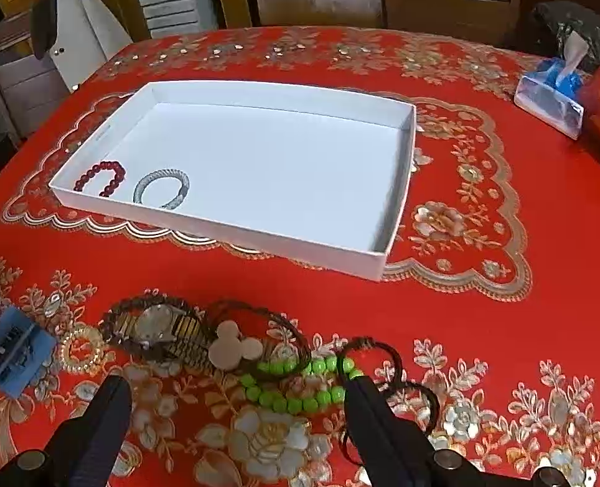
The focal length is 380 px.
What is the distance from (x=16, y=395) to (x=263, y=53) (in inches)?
22.24

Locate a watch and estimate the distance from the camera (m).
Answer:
[160,327], 0.251 m

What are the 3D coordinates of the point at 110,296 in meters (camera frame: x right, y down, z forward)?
(-0.155, 0.042, 0.286)

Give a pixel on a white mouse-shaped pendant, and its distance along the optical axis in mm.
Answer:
(225, 352), 244 mm

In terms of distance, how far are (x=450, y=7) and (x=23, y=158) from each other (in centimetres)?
100.5

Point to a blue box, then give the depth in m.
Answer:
(14,351), 0.230 m

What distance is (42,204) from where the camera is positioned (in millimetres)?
370

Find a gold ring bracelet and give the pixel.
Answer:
(83,349)

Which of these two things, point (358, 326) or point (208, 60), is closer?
point (358, 326)

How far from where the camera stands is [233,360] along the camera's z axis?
0.787 ft

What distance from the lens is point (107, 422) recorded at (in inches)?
3.38

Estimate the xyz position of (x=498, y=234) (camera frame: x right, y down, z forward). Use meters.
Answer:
(0.178, -0.012, 0.311)

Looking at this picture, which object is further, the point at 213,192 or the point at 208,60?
the point at 208,60

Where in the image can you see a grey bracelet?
(162,189)

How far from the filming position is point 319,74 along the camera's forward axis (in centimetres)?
49.7

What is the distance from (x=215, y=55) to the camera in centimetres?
57.2

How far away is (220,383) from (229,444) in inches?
1.68

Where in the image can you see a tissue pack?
(549, 92)

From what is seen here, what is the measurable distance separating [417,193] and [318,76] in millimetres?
251

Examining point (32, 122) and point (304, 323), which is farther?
point (32, 122)

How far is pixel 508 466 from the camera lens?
193 mm

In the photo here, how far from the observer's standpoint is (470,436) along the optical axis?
0.686 ft

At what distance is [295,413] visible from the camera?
223 mm
